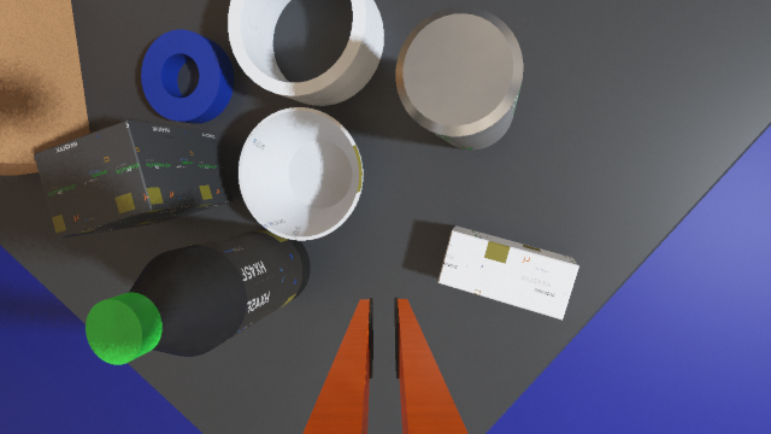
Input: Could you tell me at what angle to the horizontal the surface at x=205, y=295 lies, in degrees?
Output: Approximately 62°.
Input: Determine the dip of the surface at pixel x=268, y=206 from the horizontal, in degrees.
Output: Approximately 69°.
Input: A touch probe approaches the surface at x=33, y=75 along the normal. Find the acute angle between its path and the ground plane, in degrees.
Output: Approximately 0°.
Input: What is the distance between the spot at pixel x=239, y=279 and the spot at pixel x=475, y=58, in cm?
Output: Approximately 17.0 cm.
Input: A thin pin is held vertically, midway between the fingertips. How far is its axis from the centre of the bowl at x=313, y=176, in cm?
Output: Approximately 10.5 cm.
